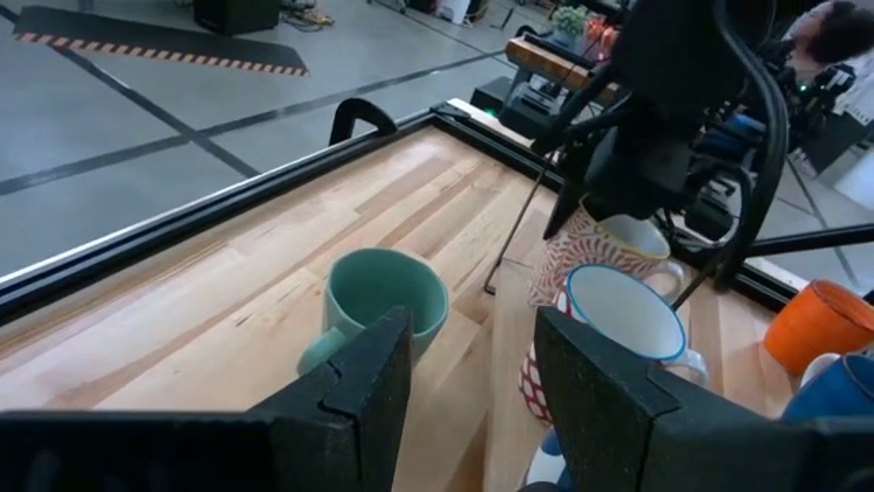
Suppose a robot must pull the handle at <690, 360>, not push it, so it lines up with the image centre. Which side of the handle should the gripper hold, left or right?
Answer: Left.
Which horizontal direction in the camera image points from the handle toward the teal-green mug at <380, 280>: left or right?
Answer: Left.
Would the red-patterned mug at <620, 241> mostly fit inside a crop of the image's right half?
Answer: Yes.
The arm sets a ruler down so it separates the red-patterned mug at <620, 241> from the teal-green mug at <380, 280>. Which side of the ruler is the teal-green mug at <380, 280> on in the image, left or right?
Answer: Left.
